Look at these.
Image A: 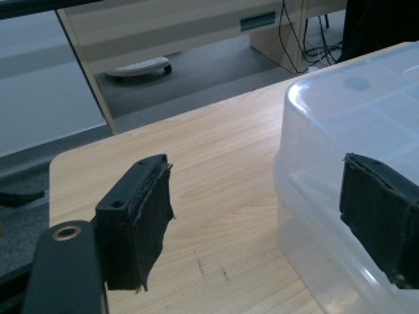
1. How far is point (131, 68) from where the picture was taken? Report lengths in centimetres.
182cm
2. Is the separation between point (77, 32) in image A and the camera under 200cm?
Yes
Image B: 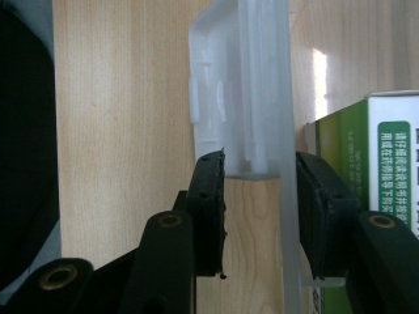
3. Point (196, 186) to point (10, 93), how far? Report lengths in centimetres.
23cm
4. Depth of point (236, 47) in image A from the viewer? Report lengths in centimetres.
214cm
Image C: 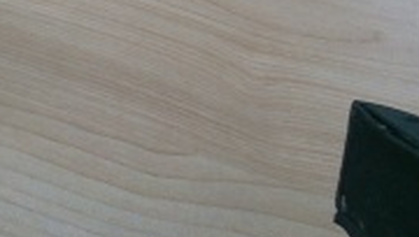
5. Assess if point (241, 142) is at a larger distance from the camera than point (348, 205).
Yes
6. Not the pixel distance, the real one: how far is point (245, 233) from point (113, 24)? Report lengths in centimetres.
11cm
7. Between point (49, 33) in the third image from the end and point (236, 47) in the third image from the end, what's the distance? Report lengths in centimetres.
134cm
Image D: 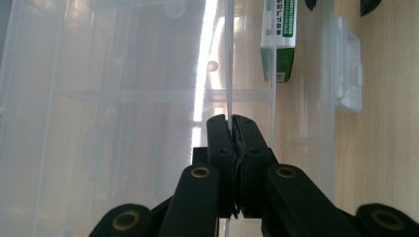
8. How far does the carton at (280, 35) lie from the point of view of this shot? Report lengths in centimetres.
19cm
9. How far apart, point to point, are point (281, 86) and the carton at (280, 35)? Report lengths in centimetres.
10cm
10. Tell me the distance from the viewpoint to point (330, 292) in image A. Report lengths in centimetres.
23cm
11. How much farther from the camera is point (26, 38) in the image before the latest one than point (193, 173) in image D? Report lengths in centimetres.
14cm
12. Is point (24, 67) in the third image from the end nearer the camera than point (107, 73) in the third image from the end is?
No
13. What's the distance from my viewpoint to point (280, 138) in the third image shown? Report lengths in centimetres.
20cm
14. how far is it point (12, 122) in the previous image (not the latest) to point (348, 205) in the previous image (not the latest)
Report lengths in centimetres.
13cm
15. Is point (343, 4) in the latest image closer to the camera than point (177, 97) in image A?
Yes
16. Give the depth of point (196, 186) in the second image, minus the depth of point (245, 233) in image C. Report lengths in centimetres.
-9cm
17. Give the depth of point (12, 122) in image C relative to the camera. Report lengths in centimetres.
18cm
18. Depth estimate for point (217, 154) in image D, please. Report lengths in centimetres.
8cm
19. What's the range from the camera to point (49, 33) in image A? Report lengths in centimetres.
115cm
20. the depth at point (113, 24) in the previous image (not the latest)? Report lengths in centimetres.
22cm
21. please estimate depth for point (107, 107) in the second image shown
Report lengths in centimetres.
19cm
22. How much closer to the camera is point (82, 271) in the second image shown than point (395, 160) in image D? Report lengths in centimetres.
18cm
